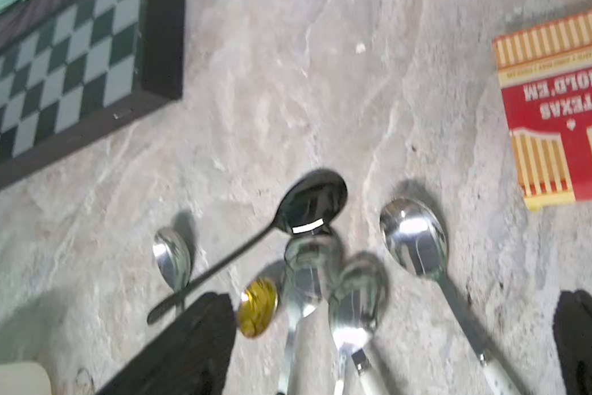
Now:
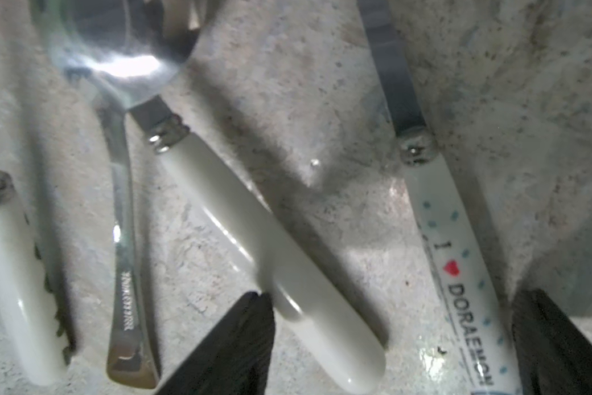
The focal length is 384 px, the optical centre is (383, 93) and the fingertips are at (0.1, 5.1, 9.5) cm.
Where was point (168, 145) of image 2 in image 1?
[364, 370]
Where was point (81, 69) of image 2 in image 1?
[341, 335]
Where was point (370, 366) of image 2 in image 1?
out of view
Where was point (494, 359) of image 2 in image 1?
out of view
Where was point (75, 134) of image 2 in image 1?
[316, 375]
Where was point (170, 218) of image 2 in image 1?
out of view
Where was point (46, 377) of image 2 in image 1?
out of view
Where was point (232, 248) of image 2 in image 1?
out of view
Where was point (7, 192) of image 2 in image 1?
out of view
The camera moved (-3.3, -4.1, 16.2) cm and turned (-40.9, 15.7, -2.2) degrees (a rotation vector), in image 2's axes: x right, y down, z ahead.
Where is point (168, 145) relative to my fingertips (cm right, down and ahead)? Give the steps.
Same point in image 1: (364, 370)
Lens distortion: small, but non-square pixels can throw off triangulation
Depth by eye ≈ 8.9 cm
Right of the camera = (x - centre x) × depth / focal length = (168 - 383) × 8.9 / 384 = -5.0 cm
Down from the camera = (y - centre y) × depth / focal length = (145 - 93) × 8.9 / 384 = 1.2 cm
Offset = (right, down, depth) - fingertips = (-5.0, 1.2, 8.9) - (0.1, 5.1, 9.5) = (-5.1, -3.9, -0.6) cm
Between the fingers? no
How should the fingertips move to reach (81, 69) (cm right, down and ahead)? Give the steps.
Same point in image 1: (341, 335)
Lens distortion: small
Corrected for the turn = (341, 335) rotated by (40.9, -15.7, 2.2) degrees = (236, 34)
Parallax in x = 236 - 81 = 155 px
Pixels from centre = 236 - 383 = -147 px
Depth = (focal length × move right - pixels from centre × move ahead) / parallax = (384 × (-3.3) - (-147) × 16.2) / 155 = (-1267.2 - (-2381.4)) / 155 = 1114.2 / 155 = 7.2 cm
Right of the camera = (x - centre x) × depth / focal length = (81 - 383) × 7.2 / 384 = -5.7 cm
Down from the camera = (y - centre y) × depth / focal length = (69 - 93) × 7.2 / 384 = -0.5 cm
Offset = (right, down, depth) - fingertips = (-5.7, -0.5, 7.2) - (0.1, 5.1, 9.5) = (-5.8, -5.6, -2.3) cm
Between the fingers? no
